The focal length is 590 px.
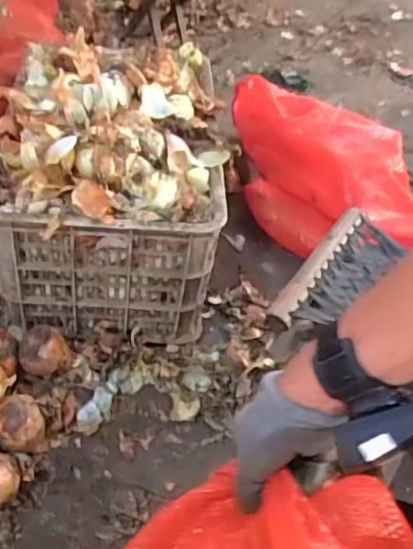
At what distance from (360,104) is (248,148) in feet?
1.470

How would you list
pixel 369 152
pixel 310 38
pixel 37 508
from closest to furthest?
pixel 37 508 → pixel 369 152 → pixel 310 38

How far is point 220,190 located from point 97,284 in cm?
23.5

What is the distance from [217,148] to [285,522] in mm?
613

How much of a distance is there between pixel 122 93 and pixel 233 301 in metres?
0.413

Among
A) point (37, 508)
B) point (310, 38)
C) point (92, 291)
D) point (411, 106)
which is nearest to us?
point (37, 508)

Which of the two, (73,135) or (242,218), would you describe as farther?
(242,218)

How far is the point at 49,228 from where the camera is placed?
2.620 feet

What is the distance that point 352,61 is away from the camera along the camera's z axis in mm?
1786

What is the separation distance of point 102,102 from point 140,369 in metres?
0.432

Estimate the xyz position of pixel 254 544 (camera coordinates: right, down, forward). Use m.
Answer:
(0.035, 0.201, 0.434)

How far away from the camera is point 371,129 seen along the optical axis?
126.0 cm

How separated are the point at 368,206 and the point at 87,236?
615 millimetres

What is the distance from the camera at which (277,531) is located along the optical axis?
444mm

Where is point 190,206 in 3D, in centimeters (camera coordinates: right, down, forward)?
(-2.4, -9.6, 84.6)

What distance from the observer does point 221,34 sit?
182.1cm

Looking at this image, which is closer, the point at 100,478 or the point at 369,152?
the point at 100,478

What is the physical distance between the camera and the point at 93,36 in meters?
1.664

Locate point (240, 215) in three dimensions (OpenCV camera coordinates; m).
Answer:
(0.069, -0.122, 1.254)

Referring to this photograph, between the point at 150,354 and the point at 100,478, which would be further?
the point at 150,354

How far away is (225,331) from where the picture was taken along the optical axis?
41.23 inches

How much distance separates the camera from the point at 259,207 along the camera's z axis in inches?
49.41

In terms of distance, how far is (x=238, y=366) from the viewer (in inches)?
38.22
